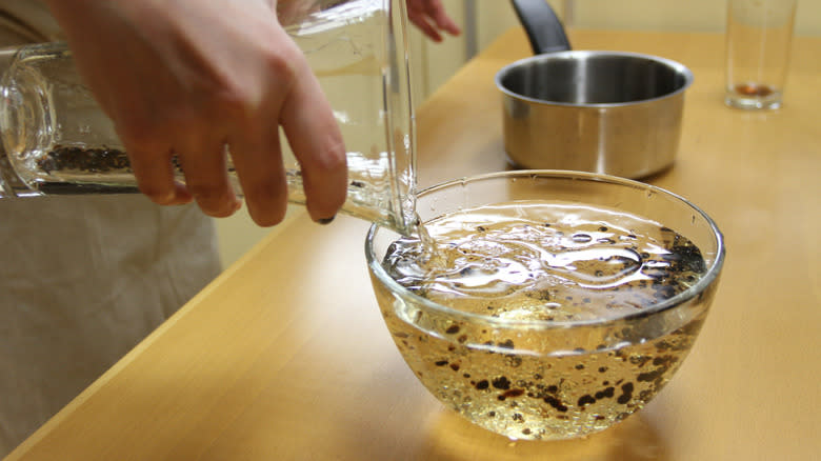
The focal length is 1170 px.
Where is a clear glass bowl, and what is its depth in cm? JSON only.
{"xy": [545, 347], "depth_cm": 63.5}
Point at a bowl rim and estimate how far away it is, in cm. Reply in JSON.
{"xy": [554, 324], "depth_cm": 62.4}
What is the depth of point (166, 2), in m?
0.629
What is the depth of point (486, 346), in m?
0.643
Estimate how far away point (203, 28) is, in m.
0.634
